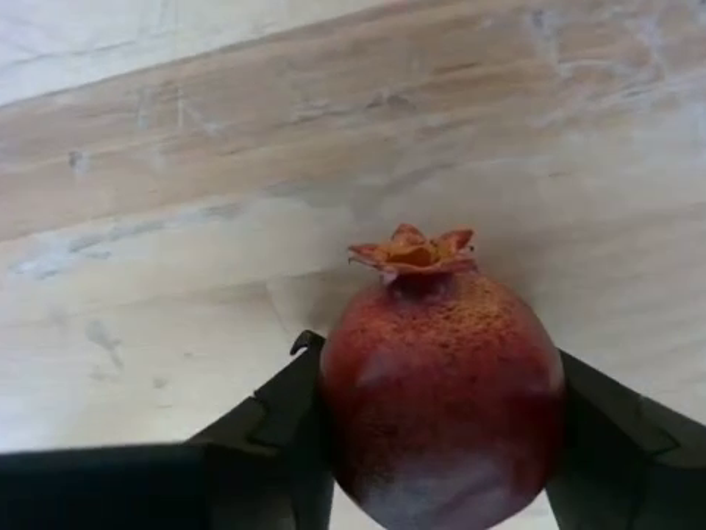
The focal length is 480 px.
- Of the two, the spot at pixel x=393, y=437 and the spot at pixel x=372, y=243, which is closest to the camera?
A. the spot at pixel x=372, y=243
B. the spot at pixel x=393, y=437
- B.
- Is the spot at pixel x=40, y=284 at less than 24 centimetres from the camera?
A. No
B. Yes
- B.
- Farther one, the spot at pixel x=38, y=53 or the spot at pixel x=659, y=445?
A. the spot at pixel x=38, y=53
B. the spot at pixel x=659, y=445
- A.
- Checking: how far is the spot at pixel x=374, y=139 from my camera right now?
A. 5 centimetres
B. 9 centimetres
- B.
